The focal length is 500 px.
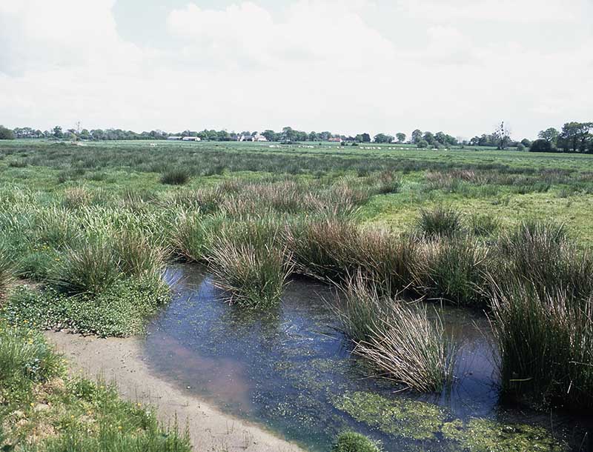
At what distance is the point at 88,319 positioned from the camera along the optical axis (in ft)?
23.6

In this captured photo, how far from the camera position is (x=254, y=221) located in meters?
10.3

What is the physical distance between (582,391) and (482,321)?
2.76 meters

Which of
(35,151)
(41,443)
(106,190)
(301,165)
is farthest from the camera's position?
(35,151)

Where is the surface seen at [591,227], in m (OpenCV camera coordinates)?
(7.98, 0.03, 13.56)

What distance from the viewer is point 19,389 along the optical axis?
15.3ft

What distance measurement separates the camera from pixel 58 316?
7258 millimetres

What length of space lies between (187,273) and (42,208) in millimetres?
4336

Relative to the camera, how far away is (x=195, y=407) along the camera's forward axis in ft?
17.2

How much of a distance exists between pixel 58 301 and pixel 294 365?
3848 mm

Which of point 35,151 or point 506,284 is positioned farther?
point 35,151

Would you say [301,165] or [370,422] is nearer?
[370,422]

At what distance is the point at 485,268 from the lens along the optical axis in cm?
829

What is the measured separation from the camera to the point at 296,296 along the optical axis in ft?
29.8

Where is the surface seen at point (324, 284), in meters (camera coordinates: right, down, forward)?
(0.54, 1.15, 9.79)

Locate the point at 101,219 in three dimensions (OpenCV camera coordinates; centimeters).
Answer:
(-415, -13, 1069)

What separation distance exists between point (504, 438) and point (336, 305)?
13.2ft

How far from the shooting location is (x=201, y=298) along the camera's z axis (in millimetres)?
8930

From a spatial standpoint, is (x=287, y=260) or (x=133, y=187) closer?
(x=287, y=260)

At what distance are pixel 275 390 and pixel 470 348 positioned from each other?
2930 mm

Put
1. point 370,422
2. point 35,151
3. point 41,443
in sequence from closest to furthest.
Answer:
point 41,443
point 370,422
point 35,151

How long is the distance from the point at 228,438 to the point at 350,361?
2209mm

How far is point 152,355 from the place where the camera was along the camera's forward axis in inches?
258
